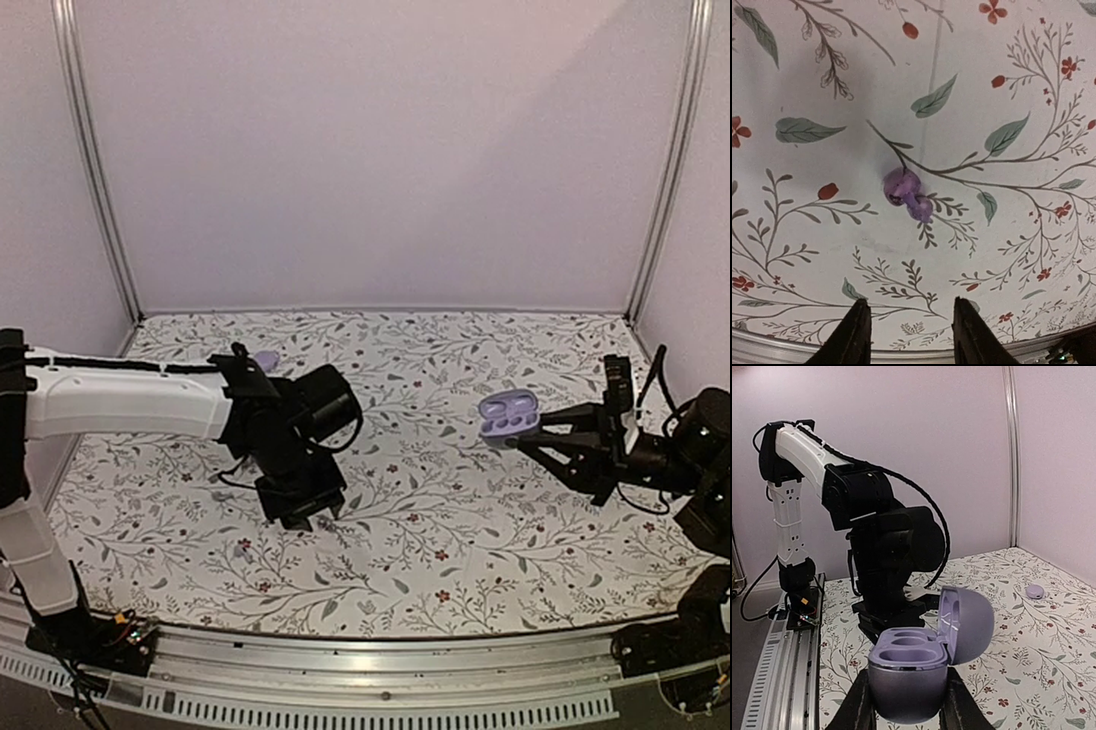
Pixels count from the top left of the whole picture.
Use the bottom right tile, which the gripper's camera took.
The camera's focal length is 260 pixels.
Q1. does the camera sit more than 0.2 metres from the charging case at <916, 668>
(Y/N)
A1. N

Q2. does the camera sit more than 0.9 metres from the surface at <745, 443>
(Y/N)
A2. N

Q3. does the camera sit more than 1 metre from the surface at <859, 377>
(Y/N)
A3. N

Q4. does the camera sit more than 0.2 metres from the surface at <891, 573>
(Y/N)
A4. Y

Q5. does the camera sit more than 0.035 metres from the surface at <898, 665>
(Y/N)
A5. Y

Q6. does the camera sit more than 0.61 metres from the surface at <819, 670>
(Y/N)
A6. N

